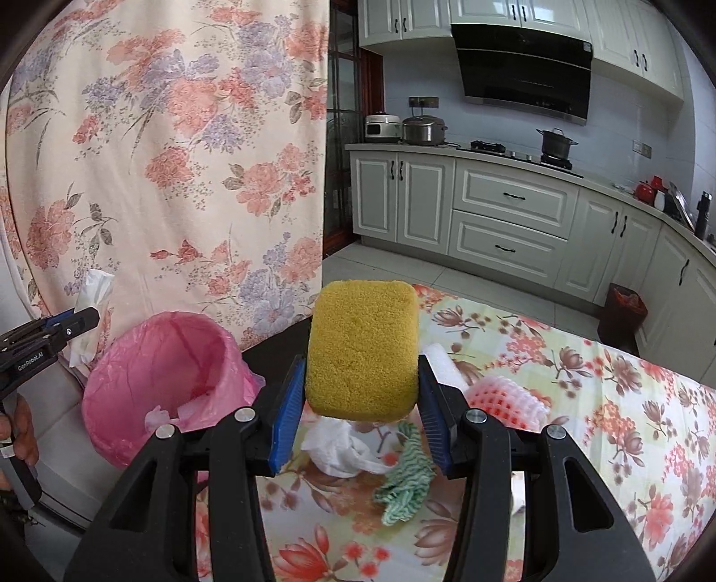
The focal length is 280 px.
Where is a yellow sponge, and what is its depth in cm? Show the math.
Position in the image: (361, 374)
Opposite edges: (308, 349), (418, 352)
Size in pixels = √((418 − 308)² + (352 − 349)²) = 110 px
True size ≈ 4.6 cm
Depth = focal length × true size / size in pixels = 280 × 4.6 / 110 = 11.7 cm
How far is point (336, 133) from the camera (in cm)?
187.8
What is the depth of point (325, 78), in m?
0.49
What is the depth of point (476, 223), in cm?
150.9
